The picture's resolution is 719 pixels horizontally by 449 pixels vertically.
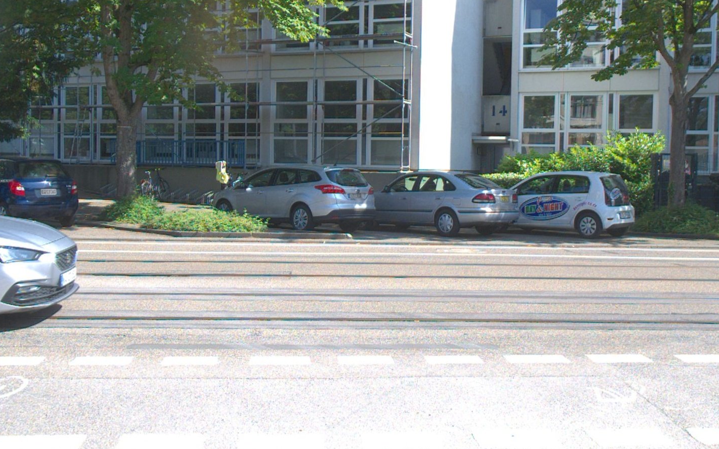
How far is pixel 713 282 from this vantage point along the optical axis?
11089 mm

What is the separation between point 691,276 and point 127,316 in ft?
26.1

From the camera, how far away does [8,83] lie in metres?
21.3

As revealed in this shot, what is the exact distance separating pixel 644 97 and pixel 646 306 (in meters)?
23.0

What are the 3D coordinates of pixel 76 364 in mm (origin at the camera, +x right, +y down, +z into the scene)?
(-2243, 1054, 6480)

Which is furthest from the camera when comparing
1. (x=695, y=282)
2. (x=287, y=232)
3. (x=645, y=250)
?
(x=287, y=232)

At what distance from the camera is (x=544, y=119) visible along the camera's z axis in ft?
117

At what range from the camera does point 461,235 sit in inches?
733

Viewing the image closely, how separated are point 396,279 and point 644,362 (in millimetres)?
4510

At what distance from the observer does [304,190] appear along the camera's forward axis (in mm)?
18042

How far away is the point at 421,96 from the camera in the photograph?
85.7 ft

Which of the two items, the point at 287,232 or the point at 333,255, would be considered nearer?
the point at 333,255

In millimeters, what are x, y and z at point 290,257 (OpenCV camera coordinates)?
(-1127, 515, 13344)

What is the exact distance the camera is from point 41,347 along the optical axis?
689cm

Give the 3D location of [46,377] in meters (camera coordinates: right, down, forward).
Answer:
(-2.30, 1.07, 6.02)

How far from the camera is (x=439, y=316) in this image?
329 inches

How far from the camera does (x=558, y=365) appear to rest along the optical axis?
6.57m

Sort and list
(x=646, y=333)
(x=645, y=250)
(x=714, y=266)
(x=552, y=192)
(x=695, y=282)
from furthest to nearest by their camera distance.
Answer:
(x=552, y=192) → (x=645, y=250) → (x=714, y=266) → (x=695, y=282) → (x=646, y=333)

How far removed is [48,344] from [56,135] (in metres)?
27.0

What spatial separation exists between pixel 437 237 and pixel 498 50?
20060 millimetres

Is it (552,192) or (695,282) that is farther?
(552,192)

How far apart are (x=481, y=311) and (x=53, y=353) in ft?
14.1

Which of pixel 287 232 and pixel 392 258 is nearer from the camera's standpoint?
pixel 392 258
